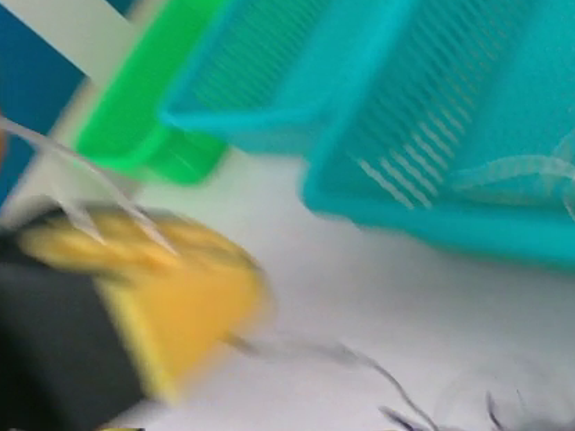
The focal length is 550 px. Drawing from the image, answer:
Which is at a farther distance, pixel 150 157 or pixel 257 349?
pixel 150 157

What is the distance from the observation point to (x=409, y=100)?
38.8cm

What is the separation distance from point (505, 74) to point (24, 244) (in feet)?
1.250

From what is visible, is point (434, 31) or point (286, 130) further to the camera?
point (286, 130)

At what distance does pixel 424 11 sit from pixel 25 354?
1.155 ft

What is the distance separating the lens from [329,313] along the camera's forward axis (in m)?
0.414

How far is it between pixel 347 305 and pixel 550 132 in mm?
180

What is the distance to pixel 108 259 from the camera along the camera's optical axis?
5.53 inches

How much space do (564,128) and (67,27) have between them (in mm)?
647

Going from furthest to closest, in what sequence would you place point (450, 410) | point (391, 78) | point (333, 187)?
point (391, 78)
point (333, 187)
point (450, 410)

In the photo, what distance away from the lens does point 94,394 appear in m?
0.139

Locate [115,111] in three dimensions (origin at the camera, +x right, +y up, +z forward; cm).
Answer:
(-24.6, 14.7, 77.4)

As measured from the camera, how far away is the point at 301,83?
62.3 cm

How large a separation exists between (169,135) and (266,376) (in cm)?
28.3

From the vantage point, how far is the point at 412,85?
1.278ft

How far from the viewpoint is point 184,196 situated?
26.21 inches

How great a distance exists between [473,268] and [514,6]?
0.213 meters

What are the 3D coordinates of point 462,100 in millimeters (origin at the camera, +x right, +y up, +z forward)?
(125, 82, 411)

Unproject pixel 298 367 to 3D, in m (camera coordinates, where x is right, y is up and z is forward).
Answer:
(0.008, -0.114, 0.402)

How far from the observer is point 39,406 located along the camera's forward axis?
0.496 ft

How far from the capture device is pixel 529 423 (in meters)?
0.285

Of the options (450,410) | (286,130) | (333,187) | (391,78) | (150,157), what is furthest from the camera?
(150,157)

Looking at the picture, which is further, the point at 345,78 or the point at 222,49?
the point at 222,49
